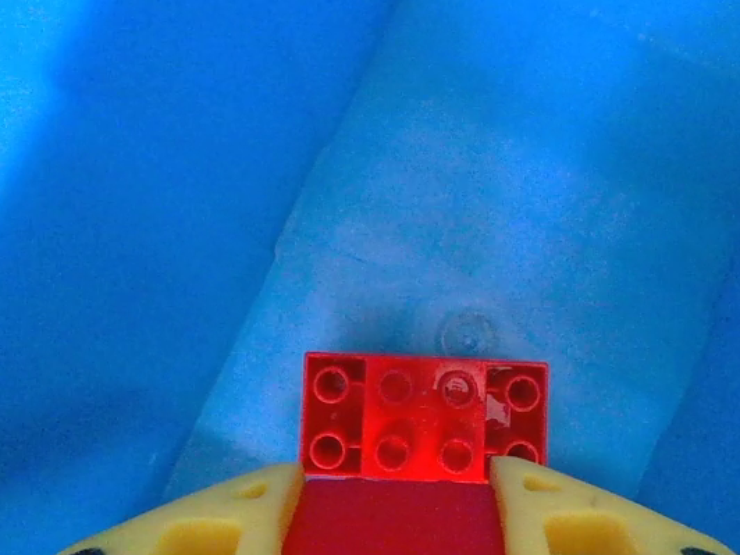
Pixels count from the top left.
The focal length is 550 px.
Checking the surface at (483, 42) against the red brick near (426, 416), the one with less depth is the red brick near (426, 416).
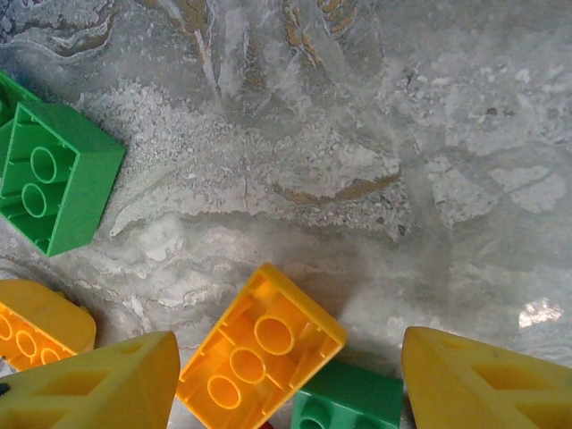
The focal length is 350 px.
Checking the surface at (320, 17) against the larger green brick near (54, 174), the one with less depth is the surface at (320, 17).
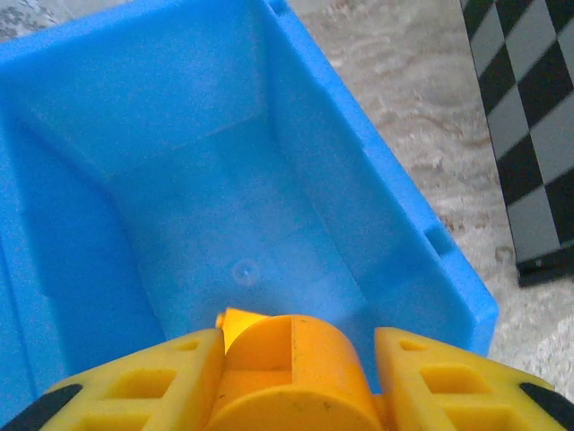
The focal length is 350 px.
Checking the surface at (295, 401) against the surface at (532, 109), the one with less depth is the surface at (295, 401).
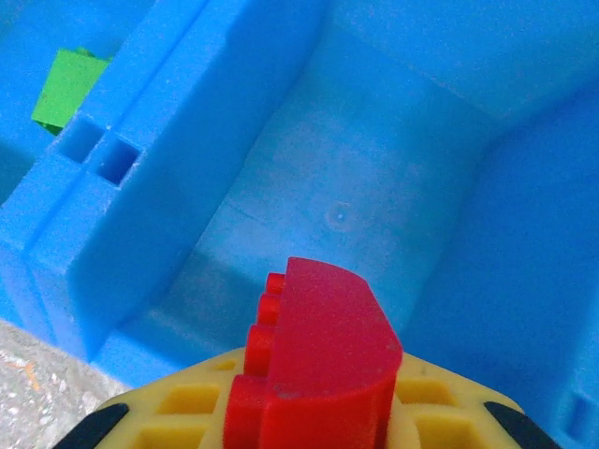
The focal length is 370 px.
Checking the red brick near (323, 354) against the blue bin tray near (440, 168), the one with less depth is the red brick.
